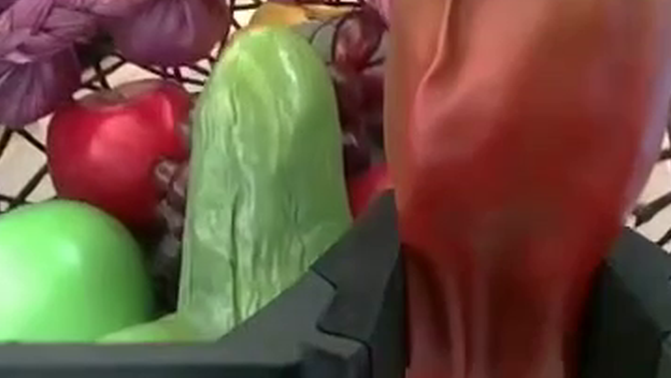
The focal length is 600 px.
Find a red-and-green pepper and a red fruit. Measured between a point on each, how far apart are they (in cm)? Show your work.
Red-and-green pepper: pixel (535, 38), depth ≈ 7.0 cm
Red fruit: pixel (116, 148), depth ≈ 22.7 cm
Difference in the image plane ≈ 12.8 cm
Depth difference = 22.7 - 7.0 = 15.7 cm
Distance = √(difference in the image plane² + depth difference²) = √(12.8² + 15.7²) = 20.3 cm
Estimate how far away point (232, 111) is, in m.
0.151
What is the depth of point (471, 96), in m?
0.074
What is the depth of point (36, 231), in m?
0.192
